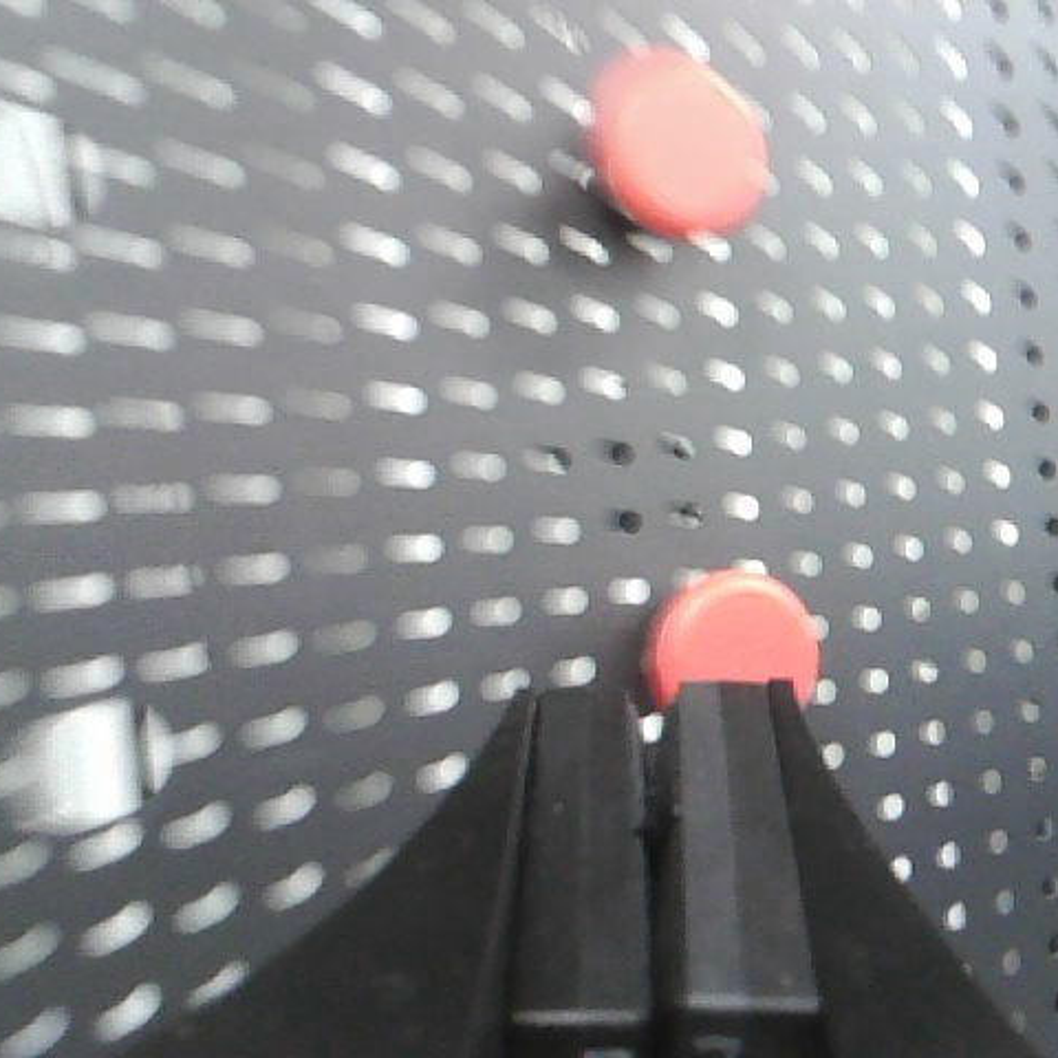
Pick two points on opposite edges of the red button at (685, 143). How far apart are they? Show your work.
Real size ~ 3.9 cm
Edges: (589, 143), (765, 143)
Size in pixels = 765 - 589 = 176 px
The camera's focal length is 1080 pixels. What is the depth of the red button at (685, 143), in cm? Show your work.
Depth = focal length * real size / size in pixels = 1080 * 3.9 / 176 = 23.9 cm
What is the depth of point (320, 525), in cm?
21.8
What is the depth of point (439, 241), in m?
0.231
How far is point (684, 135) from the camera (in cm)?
23.1
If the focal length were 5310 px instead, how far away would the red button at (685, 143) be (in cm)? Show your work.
Depth = focal length * real size / size in pixels = 5310 * 3.9 / 176 = 117.7 cm
